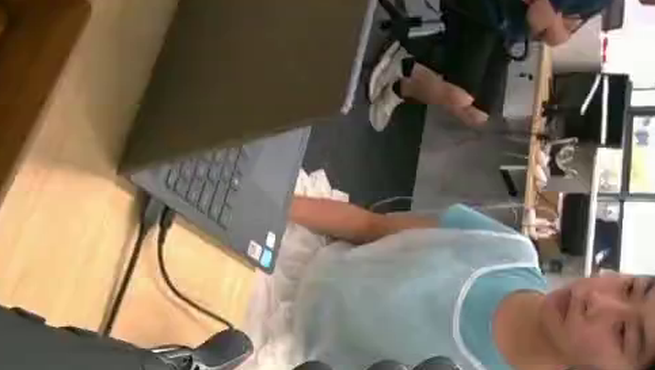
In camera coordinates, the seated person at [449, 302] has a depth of eighty-two centimetres.
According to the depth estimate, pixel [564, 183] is one hundred ninety-six centimetres from the camera.
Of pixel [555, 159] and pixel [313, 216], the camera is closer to pixel [313, 216].
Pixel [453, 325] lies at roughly eighty centimetres from the camera.
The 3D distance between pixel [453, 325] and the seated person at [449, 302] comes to three centimetres.
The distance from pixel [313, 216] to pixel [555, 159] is one hundred twenty-five centimetres.
